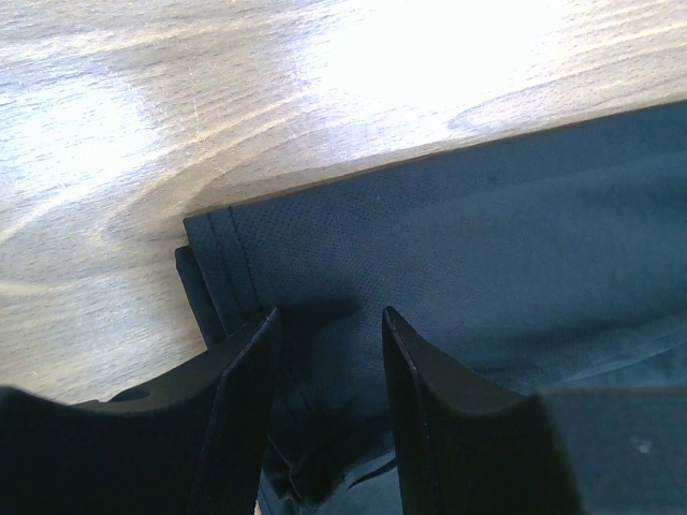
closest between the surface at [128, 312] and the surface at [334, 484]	The surface at [128, 312]
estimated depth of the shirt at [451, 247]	165 mm
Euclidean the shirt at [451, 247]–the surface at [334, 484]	109 mm
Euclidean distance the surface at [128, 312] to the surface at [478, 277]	132 mm
